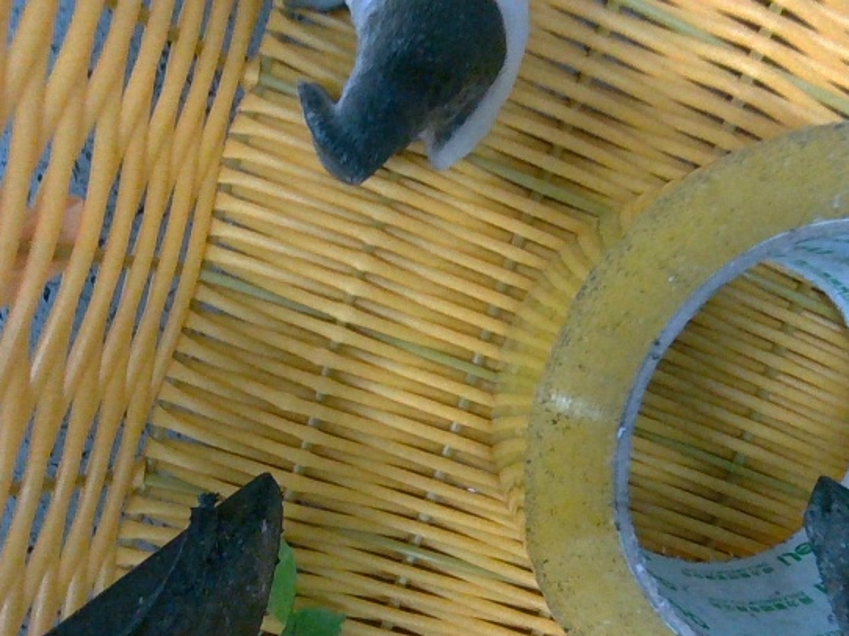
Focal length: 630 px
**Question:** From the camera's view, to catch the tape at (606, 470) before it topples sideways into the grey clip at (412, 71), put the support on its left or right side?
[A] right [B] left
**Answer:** B

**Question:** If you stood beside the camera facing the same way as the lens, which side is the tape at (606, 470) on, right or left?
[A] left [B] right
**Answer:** B

